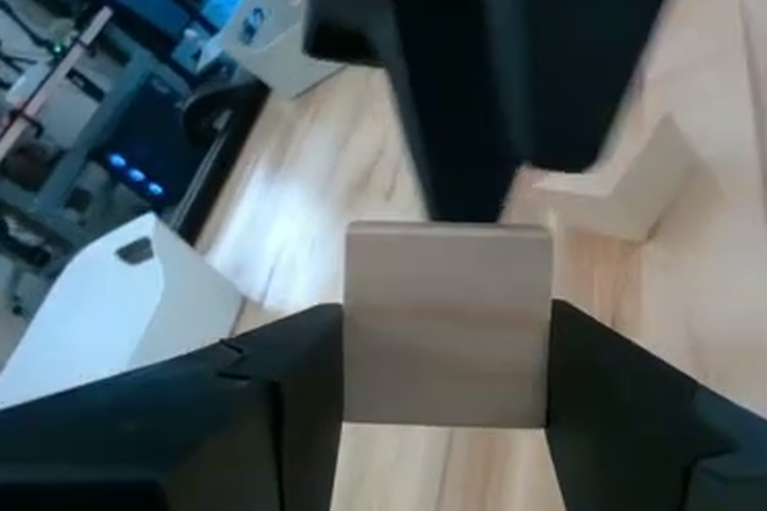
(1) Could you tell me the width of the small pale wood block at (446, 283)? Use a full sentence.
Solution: The span of the small pale wood block at (446, 283) from edge to edge is 3.0cm.
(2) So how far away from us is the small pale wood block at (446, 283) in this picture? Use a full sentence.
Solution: The small pale wood block at (446, 283) is at a depth of 9.8cm.
